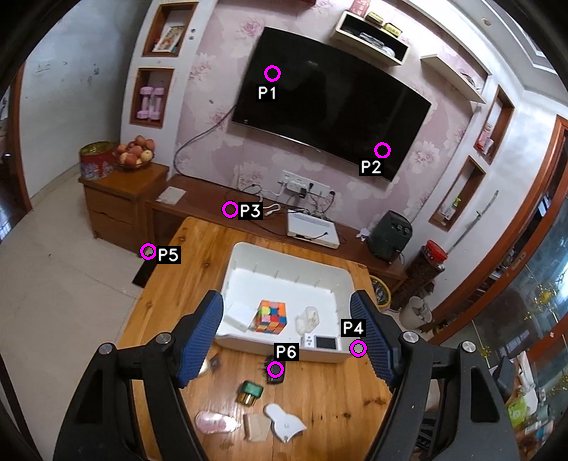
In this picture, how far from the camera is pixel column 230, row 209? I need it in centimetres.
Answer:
121.4 centimetres
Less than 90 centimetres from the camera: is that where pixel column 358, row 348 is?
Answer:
Yes
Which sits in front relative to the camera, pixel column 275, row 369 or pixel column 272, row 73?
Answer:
Pixel column 275, row 369
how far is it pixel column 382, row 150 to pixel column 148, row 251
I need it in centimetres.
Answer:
156.5 centimetres
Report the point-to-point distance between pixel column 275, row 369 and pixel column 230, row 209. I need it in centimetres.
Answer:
99.3 centimetres
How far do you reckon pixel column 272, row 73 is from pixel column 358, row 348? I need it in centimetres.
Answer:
122.0 centimetres
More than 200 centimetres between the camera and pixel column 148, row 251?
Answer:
No
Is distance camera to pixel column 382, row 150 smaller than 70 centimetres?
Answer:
No
